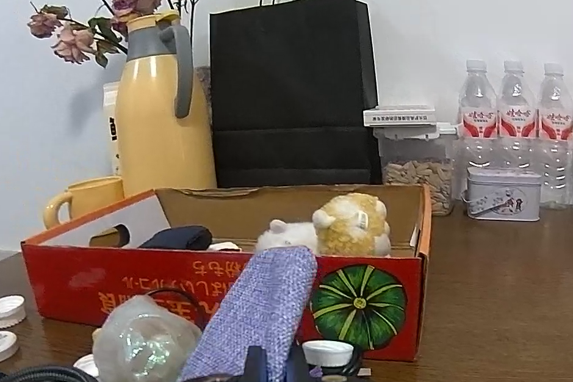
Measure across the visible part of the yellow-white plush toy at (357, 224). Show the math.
Actual span ≈ 5.7 cm
Edges: (313, 224), (387, 224)
Span in the image = 387 − 313 = 74 px
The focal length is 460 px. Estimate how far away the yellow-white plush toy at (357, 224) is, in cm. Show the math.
Depth = focal length × actual span / span in the image = 460 × 5.7 / 74 = 35.4 cm
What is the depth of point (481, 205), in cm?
56.9
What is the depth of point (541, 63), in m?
0.587
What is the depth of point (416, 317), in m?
0.260
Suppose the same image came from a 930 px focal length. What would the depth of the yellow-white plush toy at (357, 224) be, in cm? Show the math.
Depth = focal length × actual span / span in the image = 930 × 5.7 / 74 = 71.6 cm
